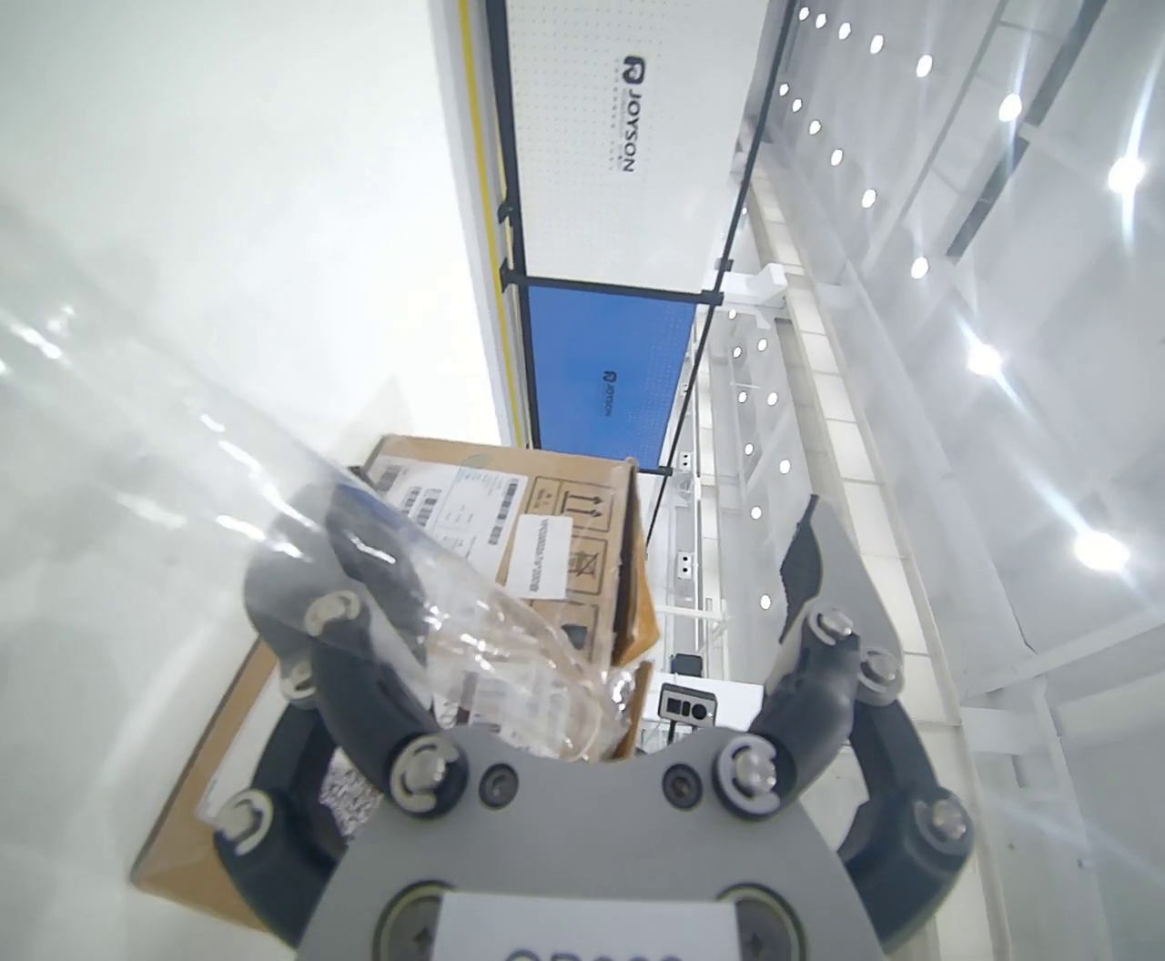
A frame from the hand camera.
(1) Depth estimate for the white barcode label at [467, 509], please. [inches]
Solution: about 9.7 inches
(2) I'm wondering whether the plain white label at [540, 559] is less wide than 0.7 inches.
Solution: nope
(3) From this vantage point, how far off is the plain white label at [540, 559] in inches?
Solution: about 8.9 inches
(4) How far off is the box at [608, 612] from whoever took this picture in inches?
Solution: about 8.3 inches
